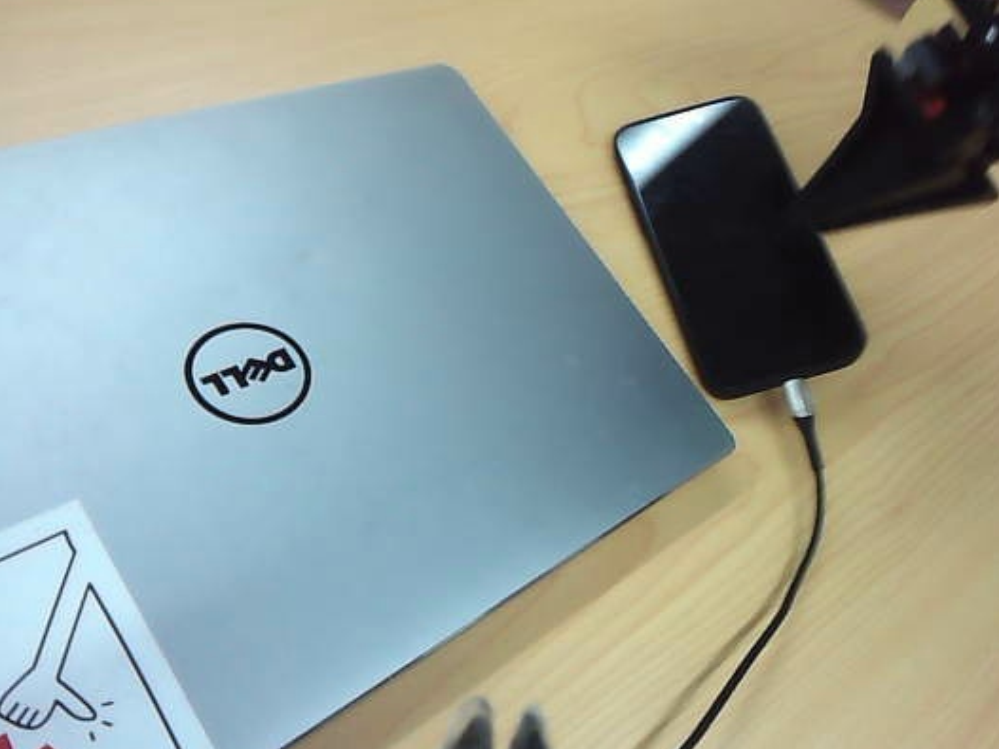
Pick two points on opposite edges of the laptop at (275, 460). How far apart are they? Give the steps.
Real span ≈ 22.6 cm
Opposite edges: (64, 138), (408, 663)
Span in the image = √((408 - 64)² + (663 - 138)²) = 628 px
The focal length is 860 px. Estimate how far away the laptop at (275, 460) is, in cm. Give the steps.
Depth = focal length · real span / span in the image = 860 · 22.6 / 628 = 30.9 cm
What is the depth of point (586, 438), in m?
0.339
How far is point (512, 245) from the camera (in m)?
0.373
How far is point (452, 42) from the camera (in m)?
0.452
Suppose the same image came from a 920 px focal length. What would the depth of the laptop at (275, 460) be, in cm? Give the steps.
Depth = focal length · real span / span in the image = 920 · 22.6 / 628 = 33.1 cm
